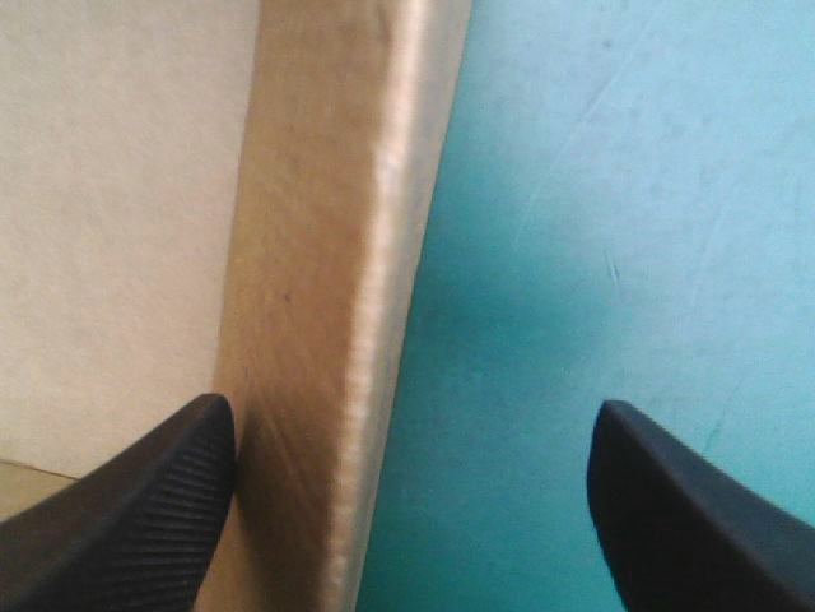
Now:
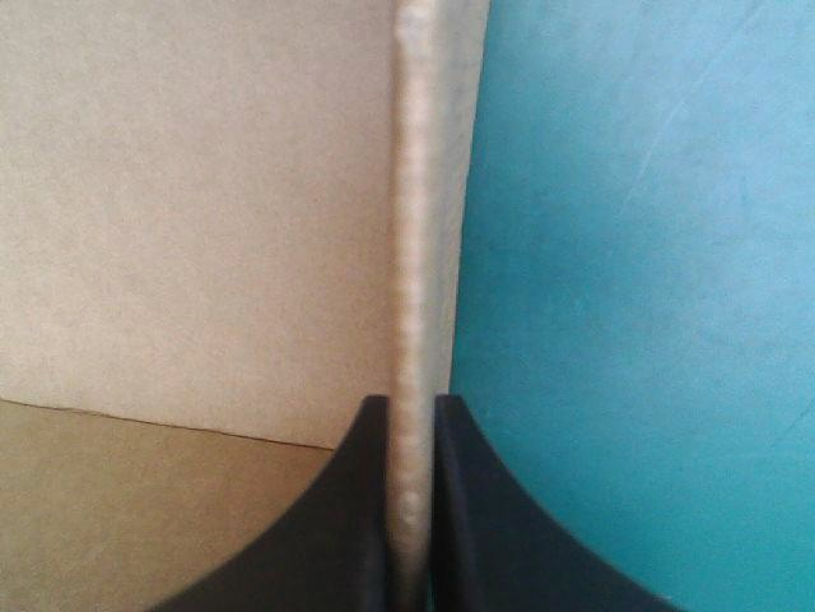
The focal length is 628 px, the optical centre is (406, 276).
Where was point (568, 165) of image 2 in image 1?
[451, 247]
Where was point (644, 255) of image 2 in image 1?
[530, 326]
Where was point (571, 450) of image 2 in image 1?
[484, 522]
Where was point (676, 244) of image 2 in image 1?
[557, 314]
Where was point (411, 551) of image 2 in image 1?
moved
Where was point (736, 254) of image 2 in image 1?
[611, 319]
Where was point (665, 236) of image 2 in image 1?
[546, 307]
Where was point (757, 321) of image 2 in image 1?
[638, 380]
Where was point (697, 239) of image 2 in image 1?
[574, 308]
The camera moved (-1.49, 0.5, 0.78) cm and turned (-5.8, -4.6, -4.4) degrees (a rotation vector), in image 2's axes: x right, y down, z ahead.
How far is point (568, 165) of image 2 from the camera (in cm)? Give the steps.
In image 1: (451, 247)
Lens distortion: small
With the camera's turn undone = (451, 247) rotated by (5.8, 4.6, 4.4) degrees = (507, 188)
Parallax in x = 507 - 568 = -61 px
Pixels from centre = 507 - 406 = 101 px
Depth = (focal length × move right - pixels from centre × move ahead) / parallax = (628 × (-1.49) - 101 × 0.78) / (-61) = (-935.72 - 78.78) / (-61) = -1014.5 / (-61) = 16.6 cm
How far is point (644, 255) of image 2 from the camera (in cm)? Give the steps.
In image 1: (530, 326)
Lens distortion: small
With the camera's turn undone = (530, 326) rotated by (5.8, 4.6, 4.4) degrees = (581, 274)
Parallax in x = 581 - 644 = -63 px
Pixels from centre = 581 - 406 = 175 px
Depth = (focal length × move right - pixels from centre × move ahead) / parallax = (628 × (-1.49) - 175 × 0.78) / (-63) = (-935.72 - 136.5) / (-63) = -1072.22 / (-63) = 17.0 cm
